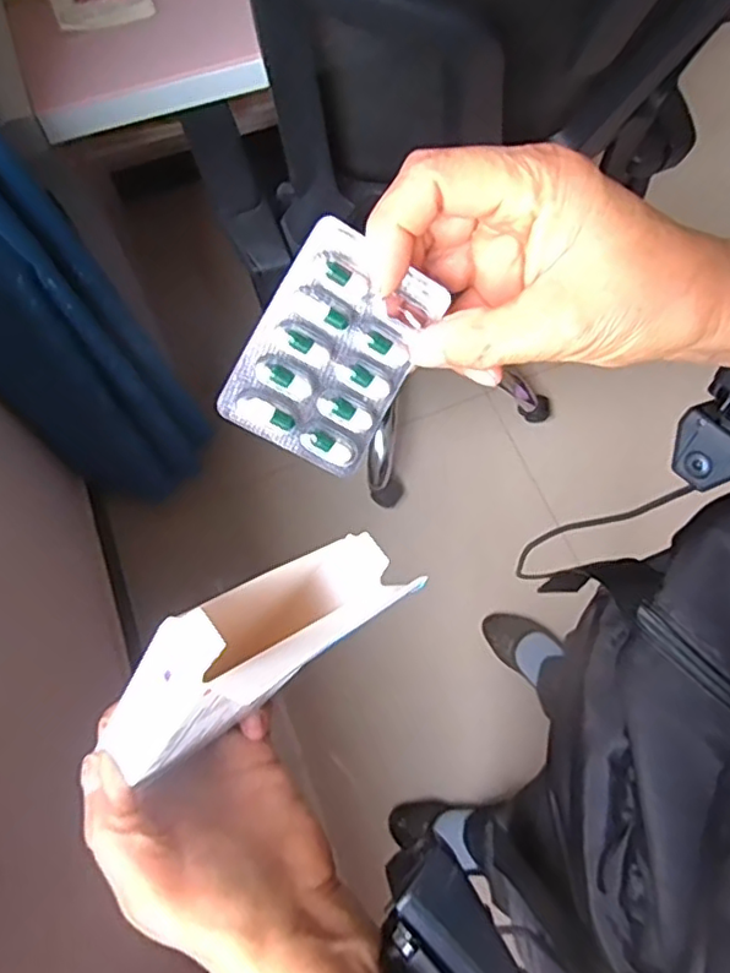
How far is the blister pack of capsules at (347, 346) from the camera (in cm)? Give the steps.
Edge pixels: (363, 235), (251, 434)
True span ≈ 8.1 cm
Span in pixels = √((363 - 251)² + (434 - 235)²) = 228 px
Focal length ≈ 690 px
Depth = focal length × true span / span in pixels = 690 × 8.1 / 228 = 24.5 cm
